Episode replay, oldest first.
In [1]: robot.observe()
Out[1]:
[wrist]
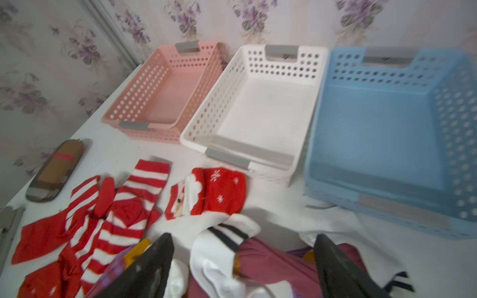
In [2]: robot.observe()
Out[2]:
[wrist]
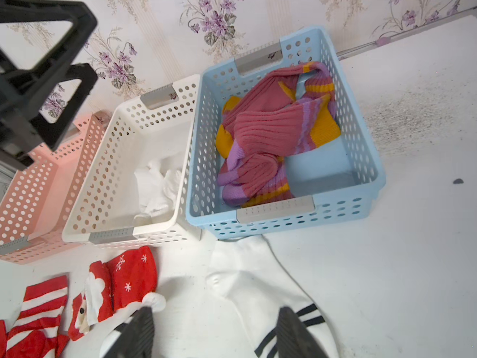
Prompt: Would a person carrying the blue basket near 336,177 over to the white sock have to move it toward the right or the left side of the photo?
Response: left

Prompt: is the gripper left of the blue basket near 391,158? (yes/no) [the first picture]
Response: yes

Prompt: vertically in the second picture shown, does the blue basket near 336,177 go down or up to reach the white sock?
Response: down

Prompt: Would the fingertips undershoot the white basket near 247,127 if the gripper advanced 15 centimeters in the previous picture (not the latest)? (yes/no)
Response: yes

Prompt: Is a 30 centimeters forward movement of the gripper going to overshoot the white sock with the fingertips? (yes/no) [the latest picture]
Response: yes

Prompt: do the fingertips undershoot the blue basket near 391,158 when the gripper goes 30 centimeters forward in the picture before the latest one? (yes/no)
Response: no

